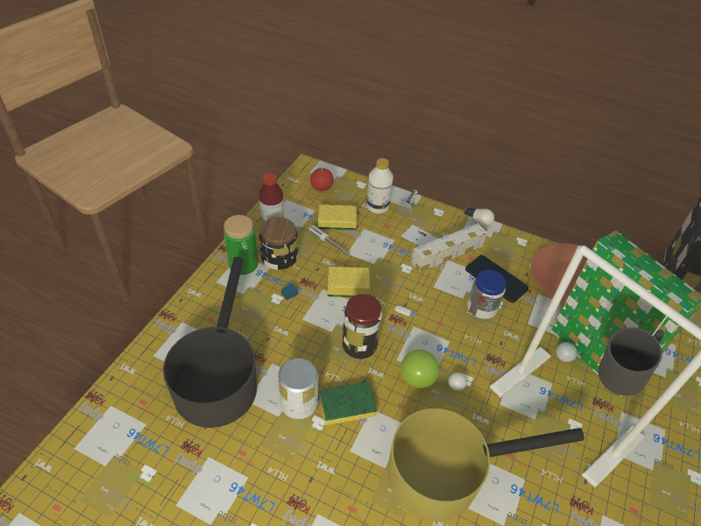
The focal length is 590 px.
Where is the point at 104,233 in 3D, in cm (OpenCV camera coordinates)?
(-79.2, -9.5, 190.5)

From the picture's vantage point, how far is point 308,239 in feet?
4.842

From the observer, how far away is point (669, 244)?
2.436m

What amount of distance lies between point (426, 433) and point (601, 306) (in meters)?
0.426

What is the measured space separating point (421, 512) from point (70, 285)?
168.7cm

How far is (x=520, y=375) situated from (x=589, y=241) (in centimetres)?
145.4

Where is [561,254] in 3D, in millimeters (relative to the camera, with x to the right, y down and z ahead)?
(525, -21, 1472)

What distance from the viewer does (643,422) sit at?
3.334 ft

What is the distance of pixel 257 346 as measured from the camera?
125.6 centimetres

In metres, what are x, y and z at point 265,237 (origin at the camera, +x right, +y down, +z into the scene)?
(-0.193, -0.059, 1.339)

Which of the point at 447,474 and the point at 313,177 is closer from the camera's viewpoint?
the point at 447,474

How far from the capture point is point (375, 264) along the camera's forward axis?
4.697 feet

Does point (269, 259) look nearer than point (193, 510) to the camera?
No

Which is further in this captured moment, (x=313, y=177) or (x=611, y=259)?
(x=313, y=177)

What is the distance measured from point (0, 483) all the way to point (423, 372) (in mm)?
1332

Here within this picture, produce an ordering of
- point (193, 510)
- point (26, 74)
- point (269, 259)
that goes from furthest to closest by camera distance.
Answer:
point (26, 74)
point (269, 259)
point (193, 510)

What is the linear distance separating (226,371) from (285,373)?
179mm

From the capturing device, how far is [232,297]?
1210mm

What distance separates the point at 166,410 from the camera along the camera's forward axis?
1147 millimetres

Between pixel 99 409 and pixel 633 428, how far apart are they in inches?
38.96

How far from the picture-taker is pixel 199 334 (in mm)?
1170

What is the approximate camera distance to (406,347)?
4.179 feet

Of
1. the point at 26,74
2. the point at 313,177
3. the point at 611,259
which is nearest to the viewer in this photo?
the point at 611,259
